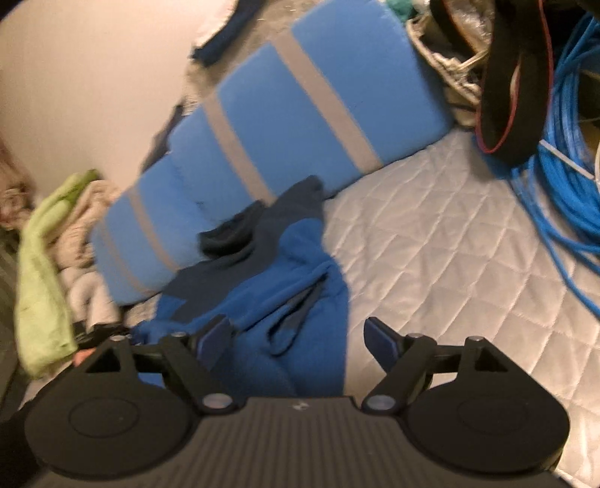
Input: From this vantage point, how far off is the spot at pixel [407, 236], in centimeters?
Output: 32.9 cm
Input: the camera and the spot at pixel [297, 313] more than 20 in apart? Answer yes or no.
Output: no
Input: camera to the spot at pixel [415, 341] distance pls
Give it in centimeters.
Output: 8.9 cm
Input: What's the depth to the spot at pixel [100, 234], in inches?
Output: 31.0 in
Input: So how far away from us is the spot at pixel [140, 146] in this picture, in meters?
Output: 0.922 m
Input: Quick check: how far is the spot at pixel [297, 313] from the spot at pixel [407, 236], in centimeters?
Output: 16.4 cm
